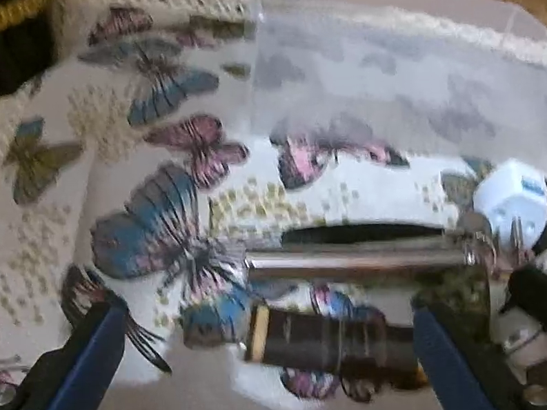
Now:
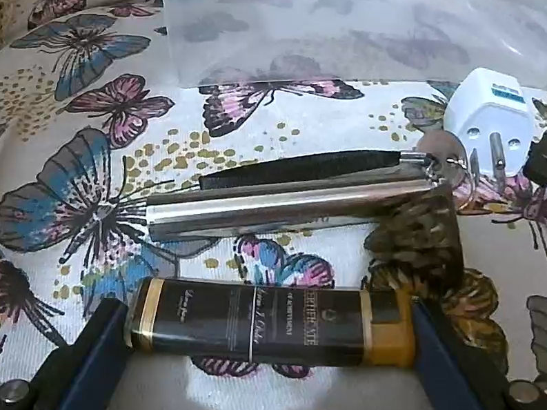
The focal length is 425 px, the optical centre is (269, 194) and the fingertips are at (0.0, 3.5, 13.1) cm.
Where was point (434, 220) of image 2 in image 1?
[471, 291]
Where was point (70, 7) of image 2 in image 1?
[135, 27]
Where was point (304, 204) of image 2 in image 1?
[367, 266]
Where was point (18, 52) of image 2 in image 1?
[87, 66]
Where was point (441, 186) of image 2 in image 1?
[478, 263]
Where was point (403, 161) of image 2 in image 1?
[445, 236]
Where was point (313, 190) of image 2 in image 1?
[373, 254]
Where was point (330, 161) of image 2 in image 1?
[386, 229]
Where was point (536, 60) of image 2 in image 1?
out of view
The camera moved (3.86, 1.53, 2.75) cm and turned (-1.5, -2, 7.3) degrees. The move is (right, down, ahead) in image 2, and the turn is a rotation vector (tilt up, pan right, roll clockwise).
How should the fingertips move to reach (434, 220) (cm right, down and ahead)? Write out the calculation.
In image 1: (471, 291)
Lens distortion: too large to triangulate
Depth ≈ 12.0 cm
Right of the camera ≈ 4.9 cm
Down from the camera ≈ 0.8 cm
Offset = (right, down, depth) − fingertips = (4.9, 0.8, 12.0) − (0.0, 3.5, 13.1) = (4.9, -2.7, -1.1) cm
Between the fingers? no
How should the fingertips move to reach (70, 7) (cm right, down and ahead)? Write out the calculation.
In image 1: (135, 27)
Lens distortion: too large to triangulate
Depth ≈ 25.9 cm
Right of the camera ≈ -14.3 cm
Down from the camera ≈ -13.4 cm
Offset = (right, down, depth) − fingertips = (-14.3, -13.4, 25.9) − (0.0, 3.5, 13.1) = (-14.3, -16.9, 12.8) cm
Between the fingers? no
